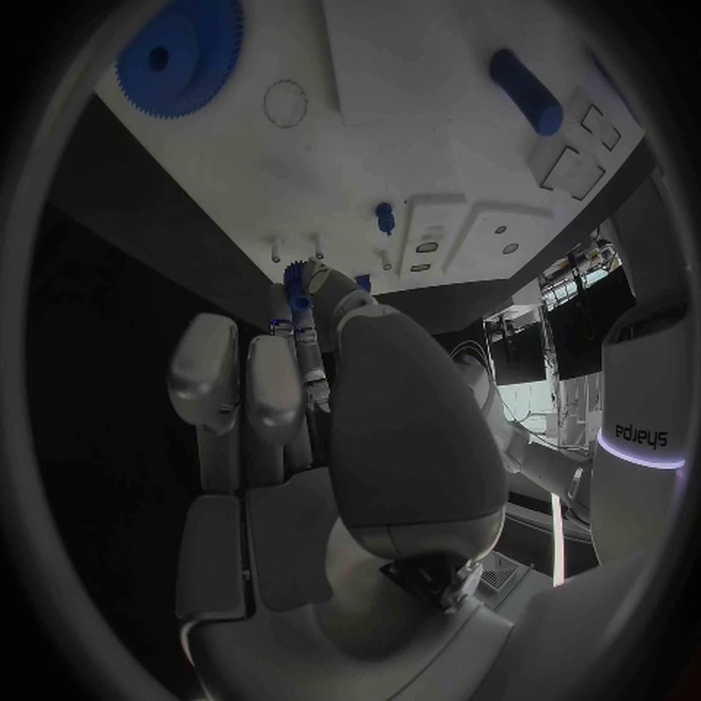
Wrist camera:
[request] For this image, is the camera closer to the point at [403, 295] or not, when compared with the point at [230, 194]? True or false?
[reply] False.
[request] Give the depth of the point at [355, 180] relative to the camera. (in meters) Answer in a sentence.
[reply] It's roughly 0.121 metres from the lens.
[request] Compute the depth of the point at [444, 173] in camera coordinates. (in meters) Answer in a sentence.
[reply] Its depth is about 0.114 metres.
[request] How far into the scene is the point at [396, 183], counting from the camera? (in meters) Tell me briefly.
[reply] 0.125 metres from the camera.
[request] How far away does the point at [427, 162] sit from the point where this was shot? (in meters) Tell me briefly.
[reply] Roughly 0.108 metres from the viewpoint.
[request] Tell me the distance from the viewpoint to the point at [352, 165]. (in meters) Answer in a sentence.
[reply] The depth is 0.110 metres.
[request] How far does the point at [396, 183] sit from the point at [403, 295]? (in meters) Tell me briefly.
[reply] About 0.212 metres, straight-line.
